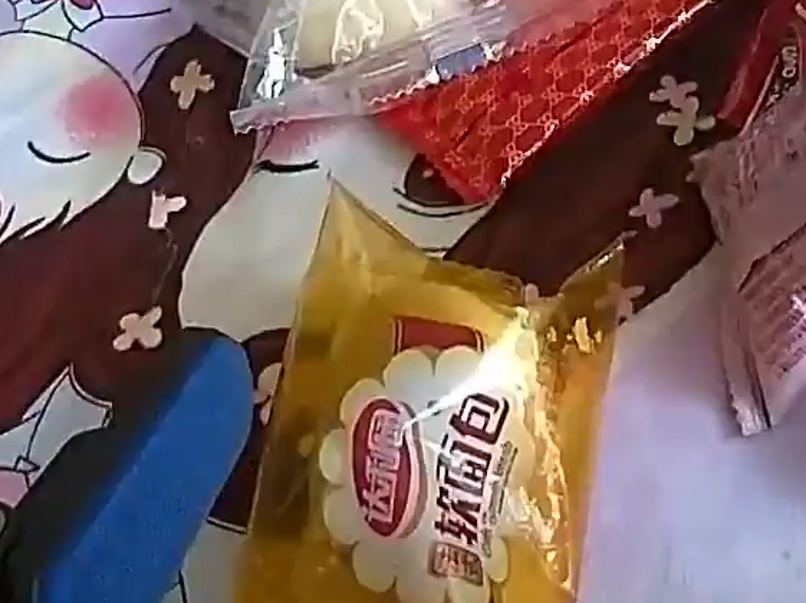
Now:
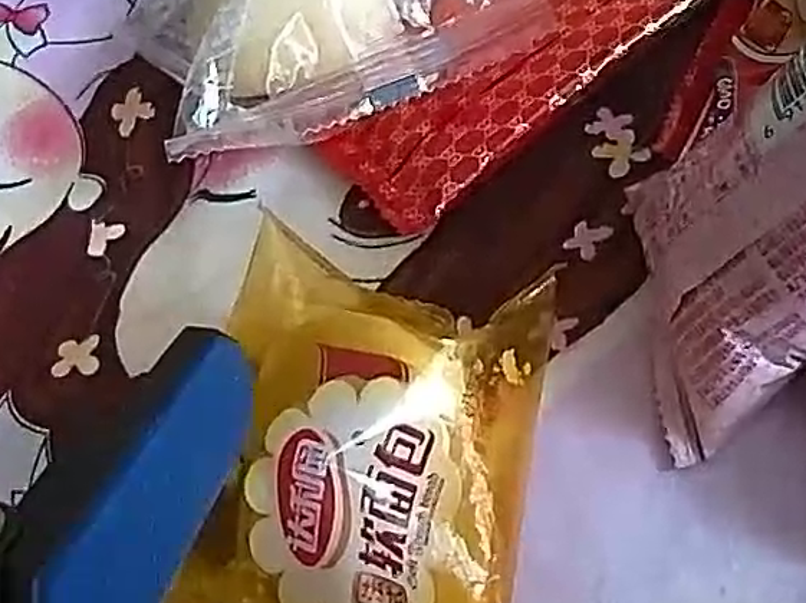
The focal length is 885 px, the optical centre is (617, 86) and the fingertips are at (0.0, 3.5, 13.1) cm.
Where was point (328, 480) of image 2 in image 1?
[404, 450]
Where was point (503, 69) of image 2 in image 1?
[567, 37]
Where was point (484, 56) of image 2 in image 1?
[549, 25]
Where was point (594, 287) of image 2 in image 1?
[661, 255]
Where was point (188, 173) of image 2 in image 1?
[251, 144]
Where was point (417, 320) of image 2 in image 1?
[487, 289]
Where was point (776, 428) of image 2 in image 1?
out of view
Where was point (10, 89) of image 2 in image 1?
[66, 64]
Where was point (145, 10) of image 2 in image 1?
out of view
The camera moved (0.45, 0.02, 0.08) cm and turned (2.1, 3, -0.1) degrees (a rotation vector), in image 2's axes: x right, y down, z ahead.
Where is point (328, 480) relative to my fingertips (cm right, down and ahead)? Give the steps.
Match in image 1: (404, 450)
Lens distortion: too large to triangulate
Depth by eye: about 11.2 cm
Right of the camera: about -4.1 cm
Down from the camera: about 5.6 cm
Offset = (right, down, depth) - fingertips = (-4.1, 5.6, 11.2) - (0.0, 3.5, 13.1) = (-4.1, 2.1, -1.9) cm
Between the fingers? maybe
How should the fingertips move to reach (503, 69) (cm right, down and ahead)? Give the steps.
Match in image 1: (567, 37)
Lens distortion: too large to triangulate
Depth by eye: about 21.8 cm
Right of the camera = (x - centre x) * depth / focal length = (503 - 617) * 21.8 / 885 = -2.8 cm
Down from the camera = (y - centre y) * depth / focal length = (69 - 86) * 21.8 / 885 = -0.4 cm
Offset = (right, down, depth) - fingertips = (-2.8, -0.4, 21.8) - (0.0, 3.5, 13.1) = (-2.8, -3.9, 8.7) cm
Between the fingers? no
